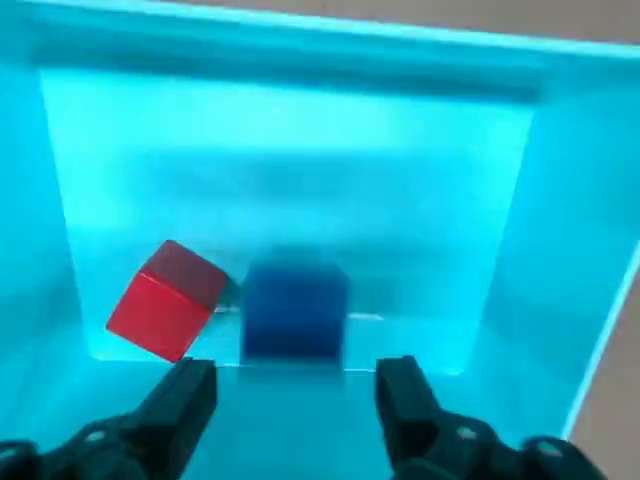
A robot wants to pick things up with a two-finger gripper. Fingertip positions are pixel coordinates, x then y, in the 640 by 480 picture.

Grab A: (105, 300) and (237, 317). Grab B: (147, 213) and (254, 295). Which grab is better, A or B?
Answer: A

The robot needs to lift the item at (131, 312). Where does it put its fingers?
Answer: [[124, 266], [221, 322]]

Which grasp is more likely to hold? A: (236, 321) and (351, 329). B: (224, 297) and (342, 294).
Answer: A

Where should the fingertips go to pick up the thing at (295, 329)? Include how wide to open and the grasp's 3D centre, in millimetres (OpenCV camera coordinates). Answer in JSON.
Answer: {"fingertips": [[238, 315], [350, 319]], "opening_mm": 80, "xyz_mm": [-20, 52, 277]}

